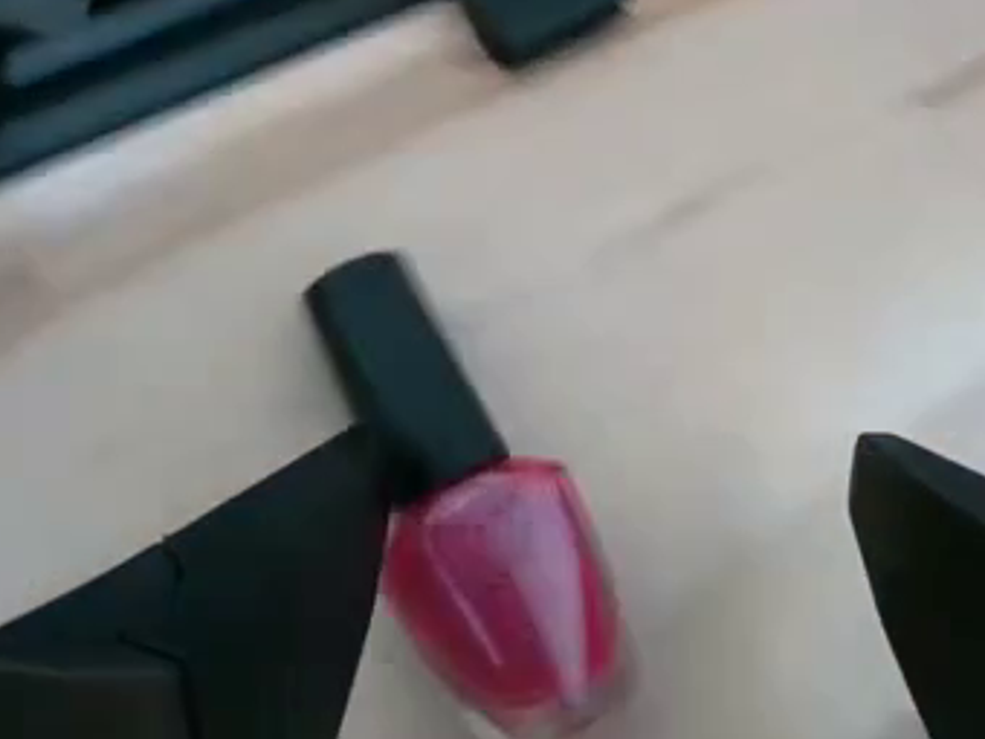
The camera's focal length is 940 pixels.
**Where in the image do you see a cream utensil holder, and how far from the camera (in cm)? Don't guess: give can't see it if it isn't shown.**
can't see it

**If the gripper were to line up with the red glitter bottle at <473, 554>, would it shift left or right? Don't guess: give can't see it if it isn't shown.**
Left

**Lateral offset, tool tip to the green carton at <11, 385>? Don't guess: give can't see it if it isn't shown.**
can't see it

